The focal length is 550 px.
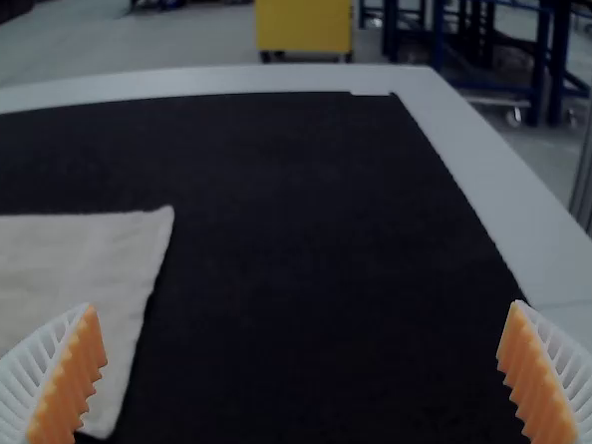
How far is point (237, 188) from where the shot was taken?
0.59 metres

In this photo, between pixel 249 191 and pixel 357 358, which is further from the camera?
pixel 249 191

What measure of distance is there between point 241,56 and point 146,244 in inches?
162.79

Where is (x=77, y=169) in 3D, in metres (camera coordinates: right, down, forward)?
(-0.276, -0.068, 0.642)

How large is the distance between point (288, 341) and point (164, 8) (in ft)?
23.87

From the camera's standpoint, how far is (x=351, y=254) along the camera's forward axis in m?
0.48

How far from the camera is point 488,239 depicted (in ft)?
1.64

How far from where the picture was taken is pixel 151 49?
15.545 ft

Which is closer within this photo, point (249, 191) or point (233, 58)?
point (249, 191)

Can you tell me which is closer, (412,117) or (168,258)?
(168,258)

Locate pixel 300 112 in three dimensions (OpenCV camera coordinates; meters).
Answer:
(0.007, -0.164, 0.811)

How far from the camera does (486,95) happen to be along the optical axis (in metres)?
3.64

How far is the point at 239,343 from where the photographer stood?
14.88 inches

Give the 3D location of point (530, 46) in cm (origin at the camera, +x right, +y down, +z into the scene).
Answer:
(209.1, -157.9, 424.4)

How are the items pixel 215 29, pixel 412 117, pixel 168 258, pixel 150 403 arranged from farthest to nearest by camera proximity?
pixel 215 29 → pixel 412 117 → pixel 168 258 → pixel 150 403

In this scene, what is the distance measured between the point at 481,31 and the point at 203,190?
4603mm

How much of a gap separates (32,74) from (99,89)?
4041mm

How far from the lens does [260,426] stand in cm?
31.2

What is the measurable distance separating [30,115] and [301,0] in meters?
3.40

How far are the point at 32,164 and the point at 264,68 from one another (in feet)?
1.80

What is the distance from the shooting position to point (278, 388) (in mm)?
340

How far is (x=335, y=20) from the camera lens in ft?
12.86

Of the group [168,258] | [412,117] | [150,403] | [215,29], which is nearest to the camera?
[150,403]
